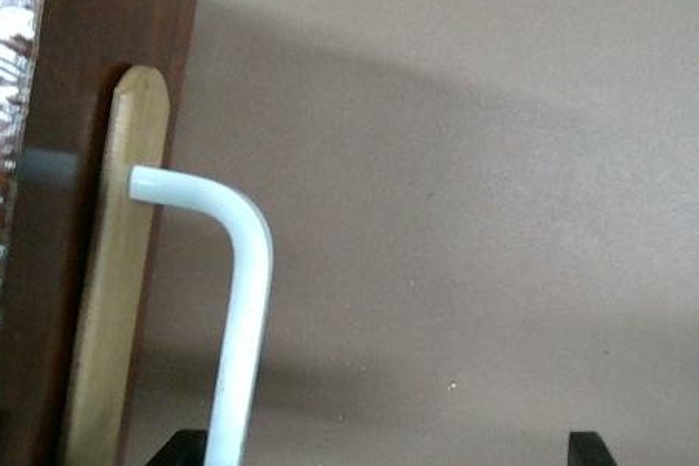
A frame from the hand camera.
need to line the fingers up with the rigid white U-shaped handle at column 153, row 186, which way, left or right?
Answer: Pretty sure it's left.
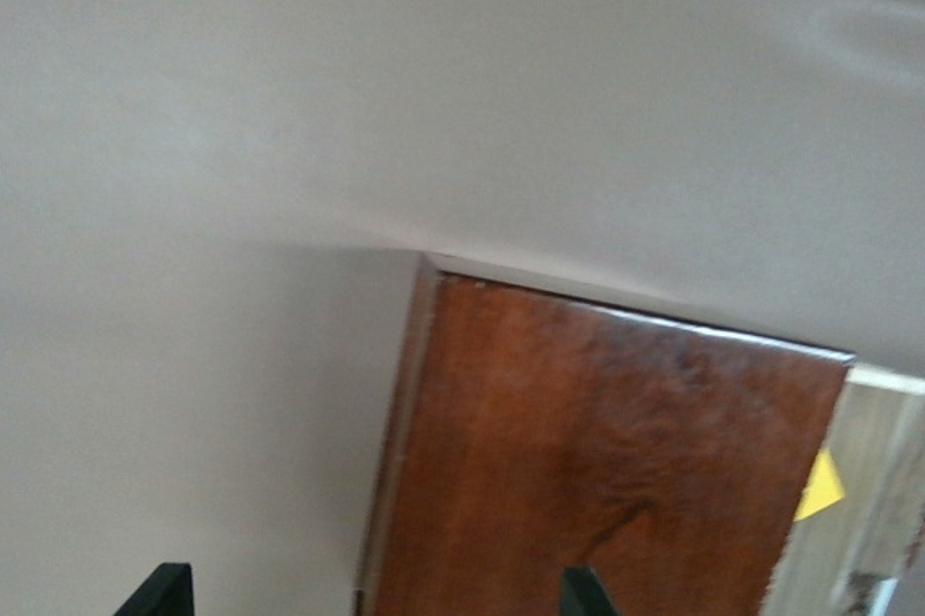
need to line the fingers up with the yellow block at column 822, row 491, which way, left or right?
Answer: Pretty sure it's right.
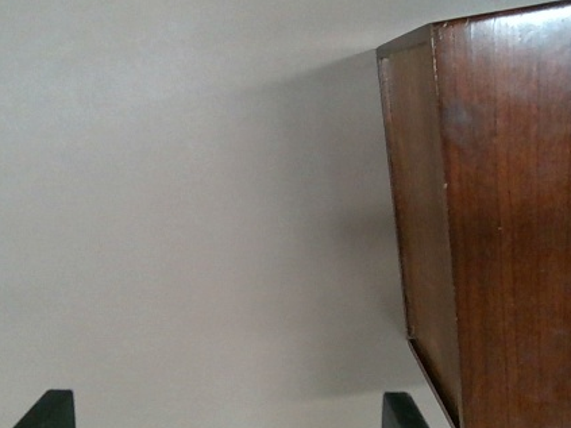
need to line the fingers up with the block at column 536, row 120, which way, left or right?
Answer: Pretty sure it's right.
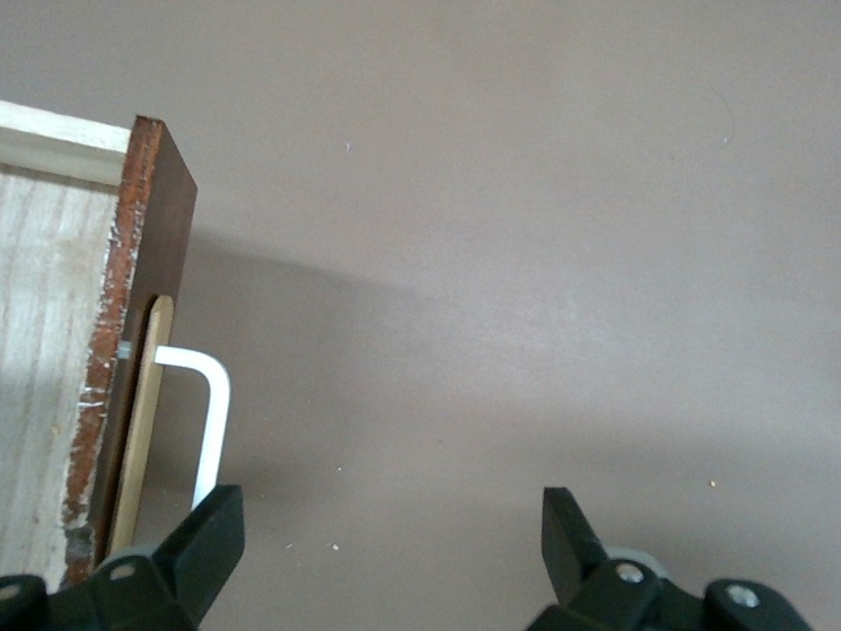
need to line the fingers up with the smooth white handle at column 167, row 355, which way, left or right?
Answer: Pretty sure it's left.
